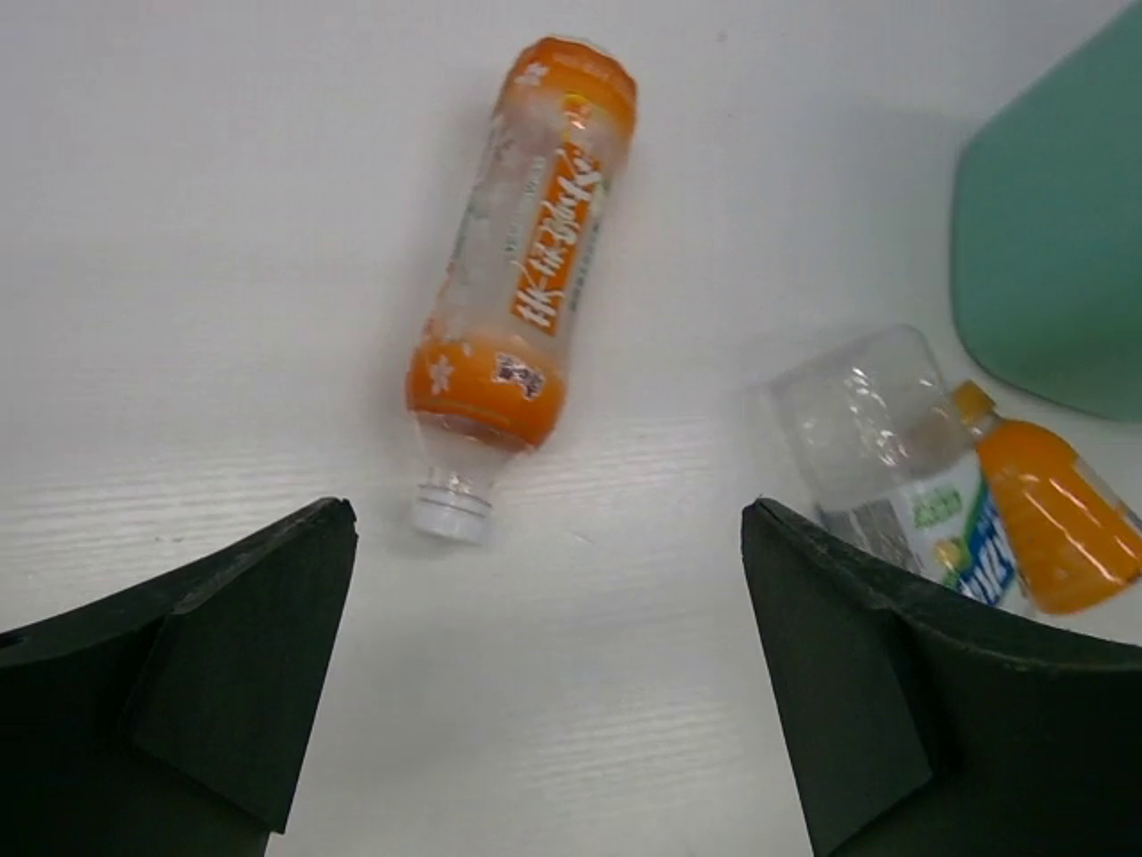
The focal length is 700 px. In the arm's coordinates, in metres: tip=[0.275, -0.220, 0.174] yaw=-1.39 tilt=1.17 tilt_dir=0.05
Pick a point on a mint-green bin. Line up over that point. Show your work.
Mint-green bin: at (1048, 179)
Spot straight below the gripper: (450, 569)
Offset right in the image ≈ 0.286 m
Offset up in the image ≈ 0.197 m
Image right, in the arm's axes = (cos(yaw), sin(yaw)) = (cos(-1.39), sin(-1.39)) = (0.180, -0.984)
Image up, in the arm's axes = (-sin(yaw), cos(yaw)) = (0.984, 0.180)
Move = offset right × image right + offset up × image up = 0.286 × (0.180, -0.984) + 0.197 × (0.984, 0.180) = (0.245, -0.246) m
Target = tip + move = (0.275, -0.220) + (0.245, -0.246) = (0.520, -0.466) m
Distance to move = √(0.245² + (-0.246)²) = 0.347 m
Lined up before moving (within 0.02 m)? 0.347 ≥ 0.02, so no
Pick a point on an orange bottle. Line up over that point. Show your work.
Orange bottle: at (1076, 536)
Spot straight below the gripper: (450, 569)
Offset right in the image ≈ 0.280 m
Offset up in the image ≈ 0.015 m
Image right, in the arm's axes = (cos(yaw), sin(yaw)) = (cos(-1.39), sin(-1.39)) = (0.180, -0.984)
Image up, in the arm's axes = (-sin(yaw), cos(yaw)) = (0.984, 0.180)
Move = offset right × image right + offset up × image up = 0.280 × (0.180, -0.984) + 0.015 × (0.984, 0.180) = (0.065, -0.273) m
Target = tip + move = (0.275, -0.220) + (0.065, -0.273) = (0.340, -0.493) m
Distance to move = √(0.065² + (-0.273)²) = 0.281 m
Lined up before moving (within 0.02 m)? 0.281 ≥ 0.02, so no
